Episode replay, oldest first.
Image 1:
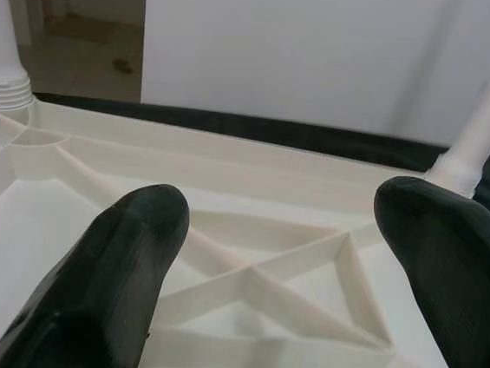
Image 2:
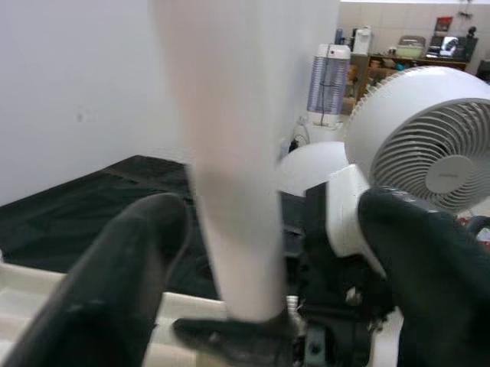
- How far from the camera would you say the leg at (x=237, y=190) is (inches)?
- 4.2 in
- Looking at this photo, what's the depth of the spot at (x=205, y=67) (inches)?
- 3.6 in
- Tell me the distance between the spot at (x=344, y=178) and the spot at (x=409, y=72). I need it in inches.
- 22.1 in
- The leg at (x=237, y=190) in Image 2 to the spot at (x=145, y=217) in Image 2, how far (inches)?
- 1.5 in
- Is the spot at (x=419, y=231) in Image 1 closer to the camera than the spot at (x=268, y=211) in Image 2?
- Yes
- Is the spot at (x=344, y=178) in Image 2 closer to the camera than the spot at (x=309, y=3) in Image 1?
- Yes
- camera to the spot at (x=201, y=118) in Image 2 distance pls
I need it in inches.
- 3.9 in
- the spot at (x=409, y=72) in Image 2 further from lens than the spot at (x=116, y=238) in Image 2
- Yes
